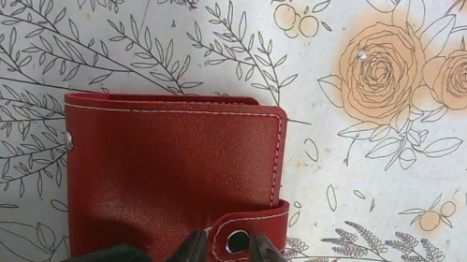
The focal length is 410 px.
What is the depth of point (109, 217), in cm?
14.8
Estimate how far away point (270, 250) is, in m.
0.122
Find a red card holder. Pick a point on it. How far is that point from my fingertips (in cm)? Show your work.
Where the fingertips would meet: pixel (227, 242), depth ≈ 14.9 cm
Red card holder: pixel (177, 155), depth ≈ 14.3 cm
Ahead = object depth - fingertip depth = 14.3 - 14.9 = -0.6 cm
Right of the fingertips ≈ -1.8 cm
Down from the fingertips ≈ -3.1 cm
Total distance = √(ahead² + right² + down²) = √((-0.6)² + (-1.8)² + (-3.1)²) = 3.6 cm
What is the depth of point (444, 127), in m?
0.185
